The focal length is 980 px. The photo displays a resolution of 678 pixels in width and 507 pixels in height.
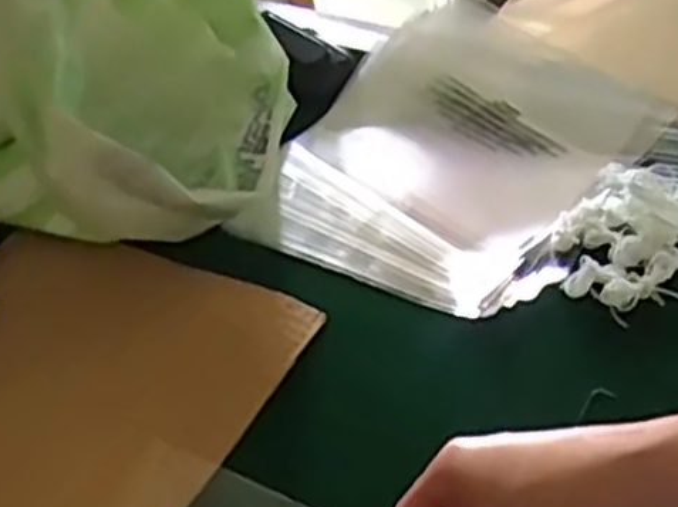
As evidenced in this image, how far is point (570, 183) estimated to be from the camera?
24.11 inches

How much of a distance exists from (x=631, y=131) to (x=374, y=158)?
0.574 ft

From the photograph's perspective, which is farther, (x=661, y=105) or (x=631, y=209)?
(x=661, y=105)

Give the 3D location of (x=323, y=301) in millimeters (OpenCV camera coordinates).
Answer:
(-9, 28, 576)

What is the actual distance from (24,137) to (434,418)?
1.017ft

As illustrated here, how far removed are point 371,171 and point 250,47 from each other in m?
0.112

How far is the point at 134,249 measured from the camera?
0.620 meters

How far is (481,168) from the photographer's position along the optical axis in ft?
2.118

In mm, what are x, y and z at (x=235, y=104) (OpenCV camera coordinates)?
(-67, -97, 641)

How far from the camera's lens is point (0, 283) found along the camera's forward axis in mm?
624

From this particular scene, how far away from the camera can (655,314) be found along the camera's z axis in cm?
53.4

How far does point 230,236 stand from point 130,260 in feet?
0.207

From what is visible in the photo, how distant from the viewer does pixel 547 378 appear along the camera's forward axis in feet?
1.654

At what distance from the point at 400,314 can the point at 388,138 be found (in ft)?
0.527

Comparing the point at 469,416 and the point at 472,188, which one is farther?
the point at 472,188

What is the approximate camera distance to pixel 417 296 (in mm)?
569

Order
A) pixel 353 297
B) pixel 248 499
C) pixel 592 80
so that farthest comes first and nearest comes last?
pixel 592 80 > pixel 353 297 > pixel 248 499

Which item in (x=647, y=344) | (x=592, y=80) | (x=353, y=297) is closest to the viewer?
(x=647, y=344)

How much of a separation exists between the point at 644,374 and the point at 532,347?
6.1cm

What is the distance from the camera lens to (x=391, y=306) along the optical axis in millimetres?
569

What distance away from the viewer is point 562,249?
56.8 cm

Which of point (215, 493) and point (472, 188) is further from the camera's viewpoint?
point (472, 188)

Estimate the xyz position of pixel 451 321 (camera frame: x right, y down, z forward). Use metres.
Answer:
(0.063, 0.038, 0.545)
